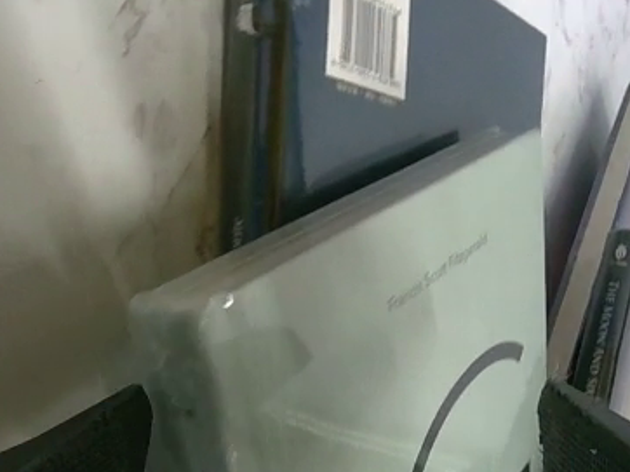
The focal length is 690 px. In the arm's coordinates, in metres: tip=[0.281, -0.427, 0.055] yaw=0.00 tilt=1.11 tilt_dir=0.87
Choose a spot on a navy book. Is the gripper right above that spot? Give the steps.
Navy book: pixel (369, 58)
Spot straight below the gripper: (337, 399)
Error right in the picture ≈ 0.041 m
Error up in the picture ≈ 0.083 m
Picture right, in the arm's axes = (cos(yaw), sin(yaw)) = (cos(0.00), sin(0.00)) = (1.000, 0.000)
Picture up, in the arm's axes = (-sin(yaw), cos(yaw)) = (0.000, 1.000)
Move = error right * picture right + error up * picture up = 0.041 * (1.000, 0.000) + 0.083 * (0.000, 1.000) = (0.041, 0.083) m
Goal = tip + move = (0.281, -0.427) + (0.041, 0.083) = (0.322, -0.344) m
Distance to move = sqrt(0.041^2 + 0.083^2) = 0.093 m
Lined up (within 0.02 m)? 0.093 >= 0.02, so no
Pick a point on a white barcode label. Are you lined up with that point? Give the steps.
White barcode label: pixel (369, 2)
Spot straight below the gripper: (337, 399)
Error right in the picture ≈ 0.041 m
Error up in the picture ≈ 0.098 m
Picture right, in the arm's axes = (cos(yaw), sin(yaw)) = (cos(0.00), sin(0.00)) = (1.000, 0.000)
Picture up, in the arm's axes = (-sin(yaw), cos(yaw)) = (0.000, 1.000)
Move = error right * picture right + error up * picture up = 0.041 * (1.000, 0.000) + 0.098 * (0.000, 1.000) = (0.041, 0.098) m
Goal = tip + move = (0.281, -0.427) + (0.041, 0.098) = (0.322, -0.329) m
Distance to move = sqrt(0.041^2 + 0.098^2) = 0.106 m
Lined up (within 0.02 m)? 0.106 >= 0.02, so no
